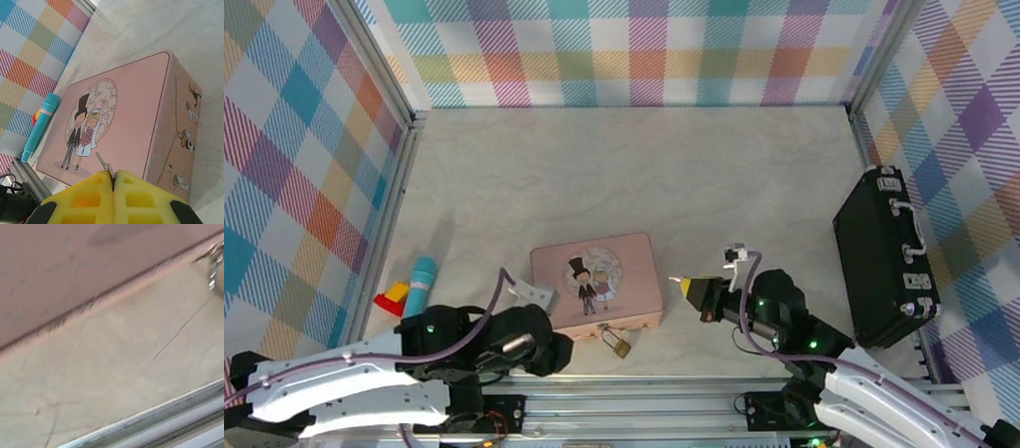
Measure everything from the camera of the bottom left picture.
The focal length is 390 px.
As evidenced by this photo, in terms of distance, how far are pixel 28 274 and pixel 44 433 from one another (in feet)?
0.376

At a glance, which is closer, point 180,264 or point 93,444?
point 180,264

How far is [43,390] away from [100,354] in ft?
0.125

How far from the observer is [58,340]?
232mm

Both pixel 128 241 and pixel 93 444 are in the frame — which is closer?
pixel 128 241

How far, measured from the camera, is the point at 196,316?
0.803ft

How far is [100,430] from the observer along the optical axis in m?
0.235

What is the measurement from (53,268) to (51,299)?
11 mm

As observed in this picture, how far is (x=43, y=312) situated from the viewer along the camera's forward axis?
146mm

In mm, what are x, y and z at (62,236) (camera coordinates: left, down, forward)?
(18, -37, 148)

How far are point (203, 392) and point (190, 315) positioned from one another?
5.1 centimetres

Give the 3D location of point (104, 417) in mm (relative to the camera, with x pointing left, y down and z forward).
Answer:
(4, 49, 235)

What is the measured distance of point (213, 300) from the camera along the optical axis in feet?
0.809

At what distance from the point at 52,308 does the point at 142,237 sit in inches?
1.74

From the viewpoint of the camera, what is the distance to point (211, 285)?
0.807 ft

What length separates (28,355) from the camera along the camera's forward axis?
22.9 centimetres

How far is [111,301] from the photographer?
152 millimetres

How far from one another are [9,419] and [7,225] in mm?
120

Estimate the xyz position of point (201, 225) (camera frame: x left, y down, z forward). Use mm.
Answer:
(-37, -45, 157)

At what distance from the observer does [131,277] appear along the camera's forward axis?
0.151 meters
